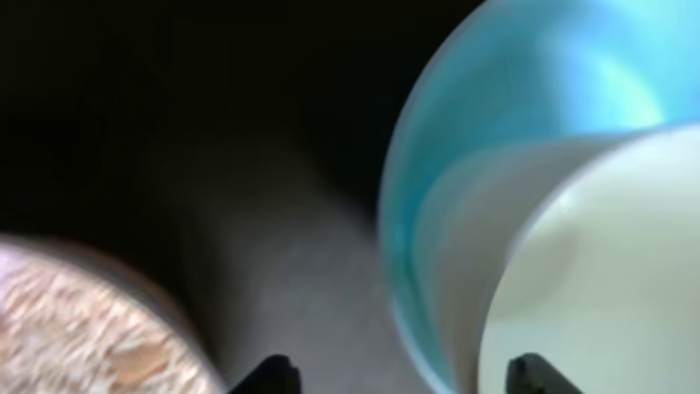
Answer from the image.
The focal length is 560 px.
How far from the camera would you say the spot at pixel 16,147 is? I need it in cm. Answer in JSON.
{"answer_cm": 14.8}
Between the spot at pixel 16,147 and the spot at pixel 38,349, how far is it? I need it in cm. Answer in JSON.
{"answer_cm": 5.1}
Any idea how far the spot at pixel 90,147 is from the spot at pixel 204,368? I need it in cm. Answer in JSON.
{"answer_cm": 6.5}
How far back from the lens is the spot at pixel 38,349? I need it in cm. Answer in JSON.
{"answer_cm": 14.6}
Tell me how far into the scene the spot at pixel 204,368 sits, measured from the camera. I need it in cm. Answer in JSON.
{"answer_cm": 15.3}
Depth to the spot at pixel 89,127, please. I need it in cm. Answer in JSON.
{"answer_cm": 14.9}
